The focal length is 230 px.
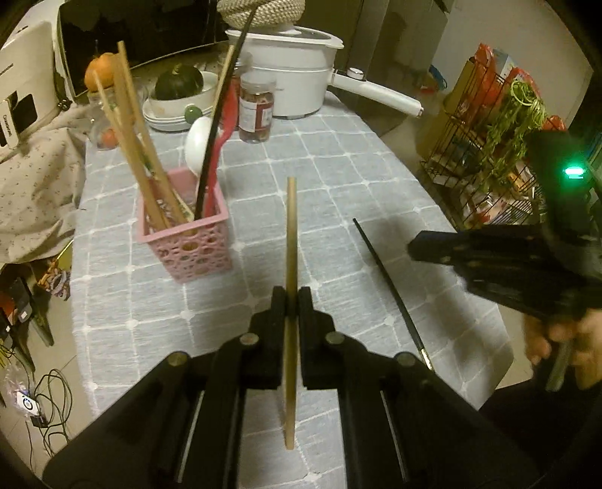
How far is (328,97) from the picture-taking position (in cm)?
51.3

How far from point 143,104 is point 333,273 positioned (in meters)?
0.479

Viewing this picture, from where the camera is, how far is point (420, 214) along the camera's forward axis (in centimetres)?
33.9

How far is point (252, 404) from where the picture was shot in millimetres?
177

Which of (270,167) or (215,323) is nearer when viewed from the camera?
(215,323)

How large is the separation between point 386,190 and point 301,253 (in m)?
0.195

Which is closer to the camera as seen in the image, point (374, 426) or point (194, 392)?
point (374, 426)

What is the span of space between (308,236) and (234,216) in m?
0.098

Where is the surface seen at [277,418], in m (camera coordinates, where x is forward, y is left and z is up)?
(0.173, 0.013, -0.175)

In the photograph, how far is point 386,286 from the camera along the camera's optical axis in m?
0.265

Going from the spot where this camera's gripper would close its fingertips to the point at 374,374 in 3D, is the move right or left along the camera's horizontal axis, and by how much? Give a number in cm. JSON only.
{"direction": "right", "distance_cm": 2.6}

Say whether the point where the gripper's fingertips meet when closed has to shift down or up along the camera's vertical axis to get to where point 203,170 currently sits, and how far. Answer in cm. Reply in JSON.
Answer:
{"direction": "up", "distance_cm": 8.9}

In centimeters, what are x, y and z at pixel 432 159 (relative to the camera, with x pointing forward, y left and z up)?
(56.1, -41.5, 22.6)

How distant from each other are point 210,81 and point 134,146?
0.333 meters

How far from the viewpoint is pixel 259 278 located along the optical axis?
253mm

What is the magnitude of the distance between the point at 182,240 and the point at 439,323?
30.9 cm

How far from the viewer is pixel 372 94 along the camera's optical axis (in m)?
0.388

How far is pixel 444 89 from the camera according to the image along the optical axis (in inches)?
68.50

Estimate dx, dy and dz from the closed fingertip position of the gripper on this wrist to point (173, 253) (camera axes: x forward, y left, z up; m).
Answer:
(0.056, 0.104, 0.020)

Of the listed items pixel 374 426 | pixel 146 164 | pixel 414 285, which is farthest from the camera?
pixel 414 285

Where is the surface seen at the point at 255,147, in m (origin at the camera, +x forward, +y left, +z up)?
(0.371, 0.060, 0.153)

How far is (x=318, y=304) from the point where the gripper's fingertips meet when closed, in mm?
125

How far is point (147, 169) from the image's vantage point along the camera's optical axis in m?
0.169

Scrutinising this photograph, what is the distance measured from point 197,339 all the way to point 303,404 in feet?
0.414

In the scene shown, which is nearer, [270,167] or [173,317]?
[173,317]

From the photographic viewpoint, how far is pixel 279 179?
1.108ft

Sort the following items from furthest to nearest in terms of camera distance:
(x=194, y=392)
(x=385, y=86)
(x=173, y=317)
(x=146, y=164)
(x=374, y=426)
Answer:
(x=385, y=86) > (x=173, y=317) > (x=146, y=164) > (x=194, y=392) > (x=374, y=426)
